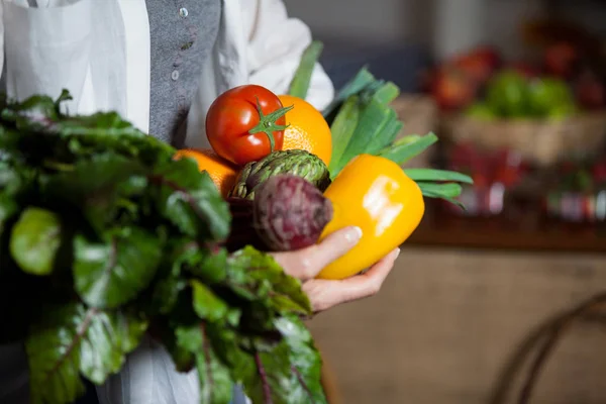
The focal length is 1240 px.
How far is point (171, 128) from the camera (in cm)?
123.2
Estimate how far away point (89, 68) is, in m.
1.095
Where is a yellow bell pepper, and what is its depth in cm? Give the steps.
Position in the image: (372, 211)
Opposite edges: (346, 277), (391, 161)
Apparent size = √((391 - 346)² + (277 - 161)²) = 124 px
Actual size ≈ 10.6 cm
Distance from the camera = focal length × actual size / apparent size = 1240 × 10.6 / 124 = 106.0 cm
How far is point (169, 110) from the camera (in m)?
1.215
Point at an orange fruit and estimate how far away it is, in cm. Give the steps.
Position in the image: (306, 128)
Opposite edges: (284, 95), (328, 163)
Apparent size = √((328 - 284)² + (163 - 95)²) = 81 px
Actual size ≈ 7.4 cm
Distance from the camera = focal length × actual size / apparent size = 1240 × 7.4 / 81 = 113.3 cm
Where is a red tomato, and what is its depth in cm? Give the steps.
Position in the image: (245, 124)
Opposite edges: (211, 145), (280, 102)
Apparent size = √((280 - 211)² + (145 - 102)²) = 81 px
Actual size ≈ 7.2 cm
Distance from the camera = focal length × actual size / apparent size = 1240 × 7.2 / 81 = 110.2 cm
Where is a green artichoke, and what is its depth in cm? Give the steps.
Position in the image: (281, 167)
Opposite edges: (235, 181), (324, 164)
Apparent size = √((324 - 235)² + (181 - 164)²) = 91 px
Actual size ≈ 7.6 cm
Distance from the camera = focal length × actual size / apparent size = 1240 × 7.6 / 91 = 103.6 cm
